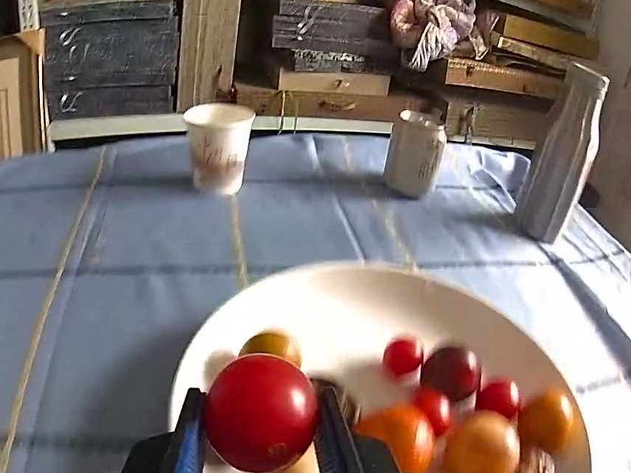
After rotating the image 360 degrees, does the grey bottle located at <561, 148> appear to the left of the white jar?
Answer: no
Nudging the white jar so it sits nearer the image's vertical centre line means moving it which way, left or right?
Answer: left
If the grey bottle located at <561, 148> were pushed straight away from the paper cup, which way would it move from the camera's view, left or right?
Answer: right
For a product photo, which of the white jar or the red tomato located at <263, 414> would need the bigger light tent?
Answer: the white jar
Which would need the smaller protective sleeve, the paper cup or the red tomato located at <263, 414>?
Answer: the red tomato
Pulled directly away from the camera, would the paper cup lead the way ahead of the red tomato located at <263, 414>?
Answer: yes
